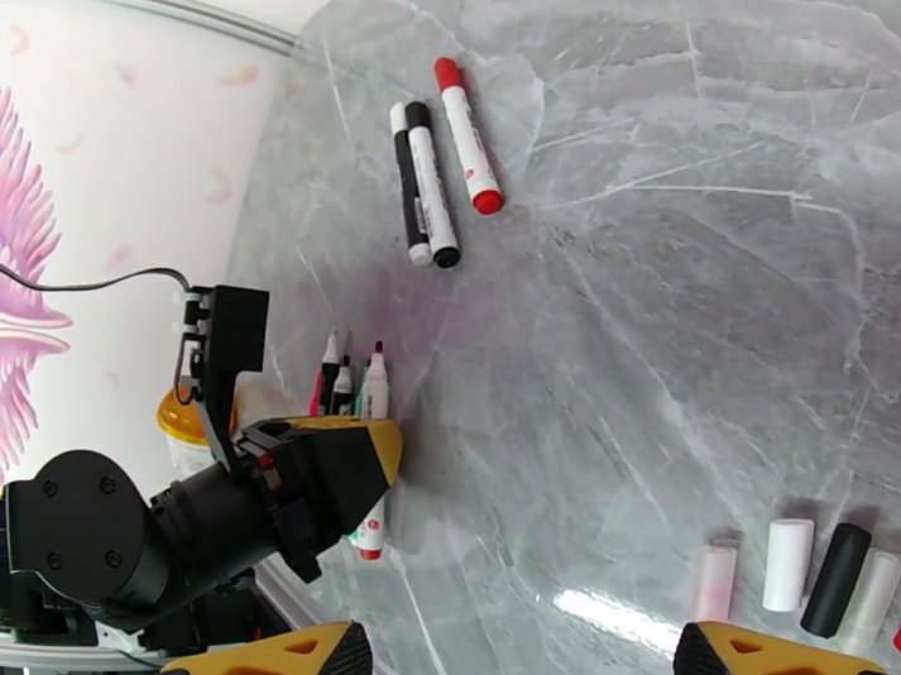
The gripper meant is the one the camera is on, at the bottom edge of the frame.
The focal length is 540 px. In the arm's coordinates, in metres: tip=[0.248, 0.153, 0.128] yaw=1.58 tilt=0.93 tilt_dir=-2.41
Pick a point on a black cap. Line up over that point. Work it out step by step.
Black cap: pixel (418, 116)
Spot straight below the gripper: (739, 557)
Offset right in the image ≈ -0.185 m
Offset up in the image ≈ 0.273 m
Image right, in the arm's axes = (cos(yaw), sin(yaw)) = (cos(1.58), sin(1.58)) = (-0.009, 1.000)
Image up, in the arm's axes = (-sin(yaw), cos(yaw)) = (-1.000, -0.009)
Move = offset right × image right + offset up × image up = -0.185 × (-0.009, 1.000) + 0.273 × (-1.000, -0.009) = (-0.271, -0.187) m
Goal = tip + move = (0.248, 0.153) + (-0.271, -0.187) = (-0.023, -0.034) m
Length of the move = √((-0.271)² + (-0.187)²) = 0.329 m
Already lined up (within 0.02 m)? 0.329 ≥ 0.02, so no
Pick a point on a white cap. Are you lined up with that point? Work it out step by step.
White cap: pixel (791, 536)
Spot straight below the gripper: (739, 557)
Offset right in the image ≈ 0.022 m
Offset up in the image ≈ 0.009 m
Image right, in the arm's axes = (cos(yaw), sin(yaw)) = (cos(1.58), sin(1.58)) = (-0.009, 1.000)
Image up, in the arm's axes = (-sin(yaw), cos(yaw)) = (-1.000, -0.009)
Move = offset right × image right + offset up × image up = 0.022 × (-0.009, 1.000) + 0.009 × (-1.000, -0.009) = (-0.009, 0.022) m
Goal = tip + move = (0.248, 0.153) + (-0.009, 0.022) = (0.239, 0.175) m
Length of the move = √((-0.009)² + 0.022²) = 0.024 m
Lined up (within 0.02 m)? 0.024 ≥ 0.02, so no
